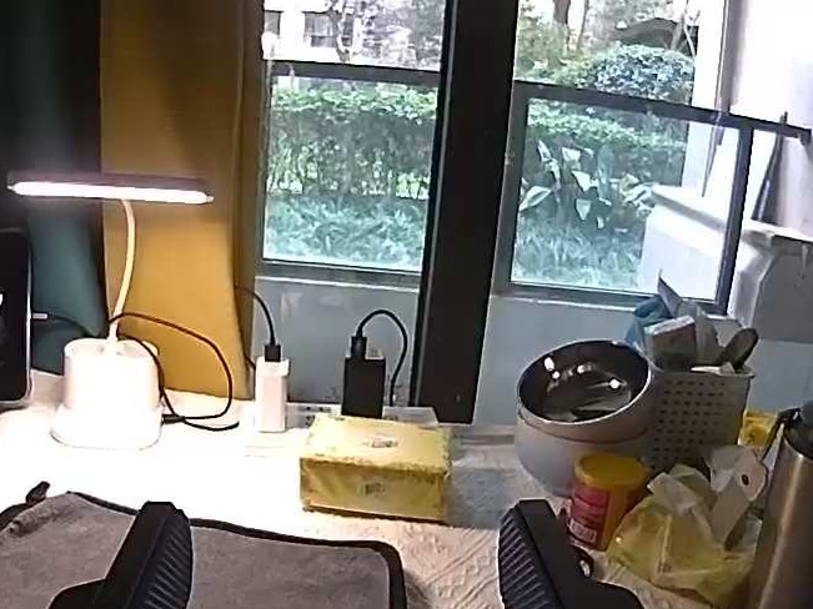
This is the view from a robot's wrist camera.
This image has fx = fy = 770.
Which side of the yellow tissue pack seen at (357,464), right or left in the camera view, faces away from the lamp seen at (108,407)?
right
If the image were rotated 180 degrees, which side of the yellow tissue pack would the lamp be on, left or right?
right
